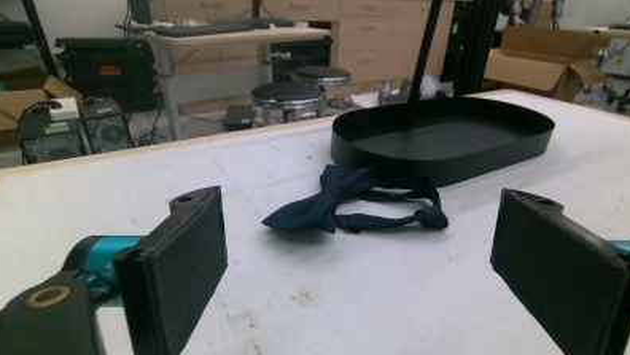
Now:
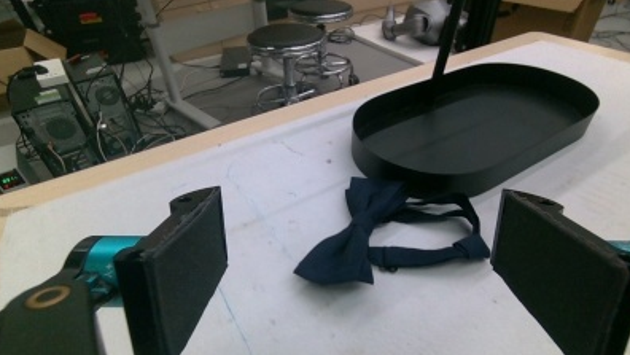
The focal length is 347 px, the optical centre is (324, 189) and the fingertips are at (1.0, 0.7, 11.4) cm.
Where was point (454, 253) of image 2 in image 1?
[414, 218]
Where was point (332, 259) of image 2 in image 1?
[299, 215]
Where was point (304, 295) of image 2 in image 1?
[270, 245]
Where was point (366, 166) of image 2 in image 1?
[341, 157]
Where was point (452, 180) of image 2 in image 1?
[419, 167]
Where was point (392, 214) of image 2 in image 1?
[361, 192]
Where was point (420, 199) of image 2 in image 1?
[388, 181]
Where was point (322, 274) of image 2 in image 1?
[287, 224]
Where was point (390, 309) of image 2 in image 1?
[349, 259]
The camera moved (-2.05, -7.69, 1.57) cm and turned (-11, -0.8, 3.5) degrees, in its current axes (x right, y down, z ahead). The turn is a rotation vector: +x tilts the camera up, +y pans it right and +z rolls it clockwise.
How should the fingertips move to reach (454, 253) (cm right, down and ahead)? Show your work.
In image 1: (414, 218)
Lens distortion: small
With the camera's turn undone = (414, 218) rotated by (11, 0.8, -3.5) degrees = (419, 145)
Disparity in y = 145 - 253 = -108 px
Pixels from centre = 145 - 189 = -44 px
Depth = (focal length * move down - pixels from centre * move ahead) / disparity = (347 * (-7.69) - (-44) * 1.57) / (-108) = (-2668.43 - (-69.08)) / (-108) = -2599.35 / (-108) = 24.1 cm
Right of the camera = (x - centre x) * depth / focal length = (454 - 324) * 24.1 / 347 = 9.0 cm
Down from the camera = (y - centre y) * depth / focal length = (253 - 189) * 24.1 / 347 = 4.4 cm
Offset = (right, down, depth) - fingertips = (9.0, 4.4, 24.1) - (1.0, 0.7, 11.4) = (8.0, 3.7, 12.7) cm
Between the fingers? no
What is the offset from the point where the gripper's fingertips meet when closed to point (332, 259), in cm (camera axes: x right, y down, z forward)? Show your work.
In image 1: (299, 215)
Lens distortion: small
With the camera's turn undone = (299, 215) rotated by (11, 0.8, -3.5) degrees = (303, 150)
Disparity in y = 150 - 259 = -109 px
Pixels from centre = 150 - 189 = -39 px
Depth = (focal length * move down - pixels from centre * move ahead) / disparity = (347 * (-7.69) - (-39) * 1.57) / (-109) = (-2668.43 - (-61.23)) / (-109) = -2607.2 / (-109) = 23.9 cm
Right of the camera = (x - centre x) * depth / focal length = (332 - 324) * 23.9 / 347 = 0.6 cm
Down from the camera = (y - centre y) * depth / focal length = (259 - 189) * 23.9 / 347 = 4.8 cm
Offset = (right, down, depth) - fingertips = (0.6, 4.8, 23.9) - (1.0, 0.7, 11.4) = (-0.4, 4.1, 12.5) cm
Between the fingers? no
